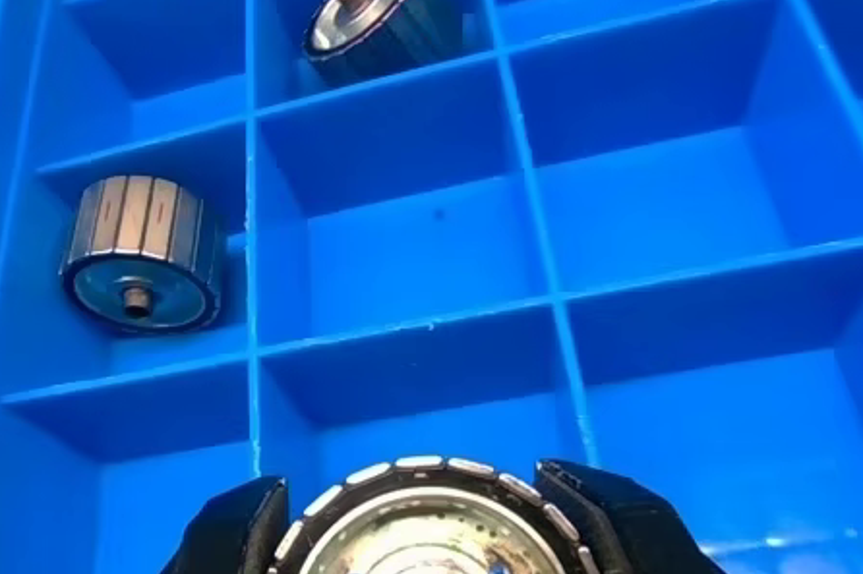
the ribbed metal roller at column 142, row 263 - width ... 2.9 cm.
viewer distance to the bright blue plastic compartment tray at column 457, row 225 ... 16.5 cm.
